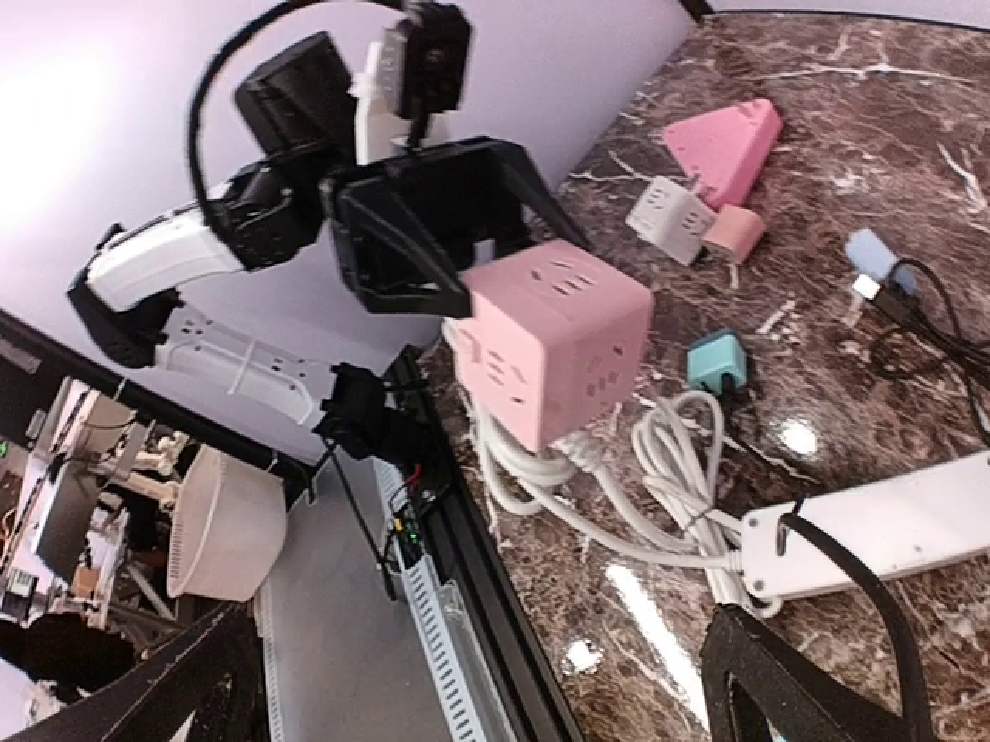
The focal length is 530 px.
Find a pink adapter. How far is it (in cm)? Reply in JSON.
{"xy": [548, 351], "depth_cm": 18.1}
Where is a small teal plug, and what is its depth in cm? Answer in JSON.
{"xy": [716, 356], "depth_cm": 37.3}
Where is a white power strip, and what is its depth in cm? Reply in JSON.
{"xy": [919, 521], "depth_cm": 19.6}
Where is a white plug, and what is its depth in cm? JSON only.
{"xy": [669, 217], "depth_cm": 42.6}
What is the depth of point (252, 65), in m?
0.548
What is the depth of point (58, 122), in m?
0.481
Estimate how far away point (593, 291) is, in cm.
20.0
